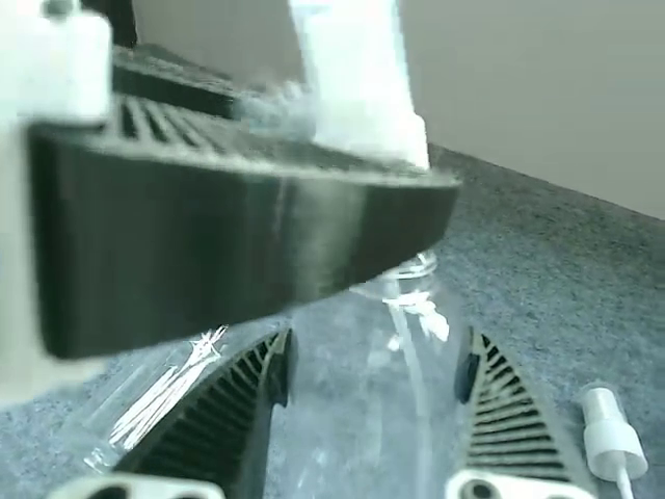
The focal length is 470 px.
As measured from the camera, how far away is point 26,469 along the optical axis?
0.193 m

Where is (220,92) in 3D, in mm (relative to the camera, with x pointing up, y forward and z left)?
(31, 93, 25)

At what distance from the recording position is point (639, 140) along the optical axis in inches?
14.83

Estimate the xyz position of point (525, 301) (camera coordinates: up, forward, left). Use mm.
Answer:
(-33, 300, -115)

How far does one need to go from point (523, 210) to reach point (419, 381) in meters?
0.321

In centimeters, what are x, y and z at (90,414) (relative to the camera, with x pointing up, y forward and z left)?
(-7.5, 21.6, 11.6)

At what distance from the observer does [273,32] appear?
531mm

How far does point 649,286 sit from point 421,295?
0.951 ft

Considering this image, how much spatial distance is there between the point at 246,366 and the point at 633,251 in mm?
346

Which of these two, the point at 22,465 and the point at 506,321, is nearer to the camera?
the point at 22,465

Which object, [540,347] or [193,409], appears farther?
[540,347]

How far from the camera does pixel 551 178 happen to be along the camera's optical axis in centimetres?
43.1

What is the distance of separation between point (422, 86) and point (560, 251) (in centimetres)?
21.4

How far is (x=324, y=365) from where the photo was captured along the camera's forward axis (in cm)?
10.6

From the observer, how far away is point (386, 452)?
0.366ft

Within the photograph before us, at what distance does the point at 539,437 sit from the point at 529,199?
0.353m

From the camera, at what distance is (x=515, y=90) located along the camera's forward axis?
41.3 cm

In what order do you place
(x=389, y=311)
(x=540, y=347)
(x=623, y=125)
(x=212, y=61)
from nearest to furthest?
(x=389, y=311) → (x=540, y=347) → (x=623, y=125) → (x=212, y=61)

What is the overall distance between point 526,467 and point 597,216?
36.2 centimetres

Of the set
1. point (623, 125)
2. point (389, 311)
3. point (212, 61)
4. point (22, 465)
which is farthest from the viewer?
point (212, 61)

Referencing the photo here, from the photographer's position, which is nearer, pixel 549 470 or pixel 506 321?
pixel 549 470

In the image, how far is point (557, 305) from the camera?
0.300 metres

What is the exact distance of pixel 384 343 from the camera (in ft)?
0.331
